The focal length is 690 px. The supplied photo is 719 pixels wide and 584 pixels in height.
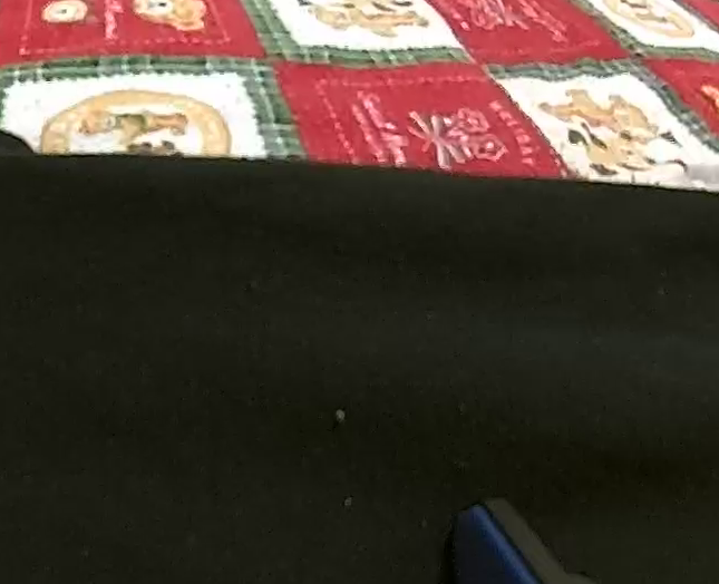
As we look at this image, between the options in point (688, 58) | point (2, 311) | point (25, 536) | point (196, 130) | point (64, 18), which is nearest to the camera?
point (25, 536)

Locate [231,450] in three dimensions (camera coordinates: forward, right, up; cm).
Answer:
(10.9, -2.1, -2.6)

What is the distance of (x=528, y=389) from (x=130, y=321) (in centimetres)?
7.5

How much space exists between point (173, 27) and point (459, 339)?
163 mm

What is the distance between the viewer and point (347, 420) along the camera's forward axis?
0.383ft

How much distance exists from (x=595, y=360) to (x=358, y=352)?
0.051 m

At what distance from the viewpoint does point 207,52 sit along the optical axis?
21.7 cm

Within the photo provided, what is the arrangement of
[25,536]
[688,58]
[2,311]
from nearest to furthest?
[25,536], [2,311], [688,58]

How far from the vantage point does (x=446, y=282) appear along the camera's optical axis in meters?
0.141

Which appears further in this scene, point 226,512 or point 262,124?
point 262,124

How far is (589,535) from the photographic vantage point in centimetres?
11.4

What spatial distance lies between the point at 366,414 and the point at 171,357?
36 millimetres

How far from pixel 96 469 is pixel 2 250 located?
0.051 meters

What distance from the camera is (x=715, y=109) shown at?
25.6 cm

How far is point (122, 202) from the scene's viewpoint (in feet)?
0.431

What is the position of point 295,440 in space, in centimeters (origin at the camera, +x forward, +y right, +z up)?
(11.3, -1.0, -2.5)

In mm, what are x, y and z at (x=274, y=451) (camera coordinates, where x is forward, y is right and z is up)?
(111, -14, -27)

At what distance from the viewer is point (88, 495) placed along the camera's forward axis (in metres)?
0.099

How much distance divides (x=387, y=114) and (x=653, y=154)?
0.330 ft

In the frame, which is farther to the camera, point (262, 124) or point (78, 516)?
point (262, 124)

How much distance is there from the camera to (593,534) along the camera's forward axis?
0.374 feet

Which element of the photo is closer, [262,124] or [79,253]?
[79,253]

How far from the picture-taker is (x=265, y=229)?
13.7 cm
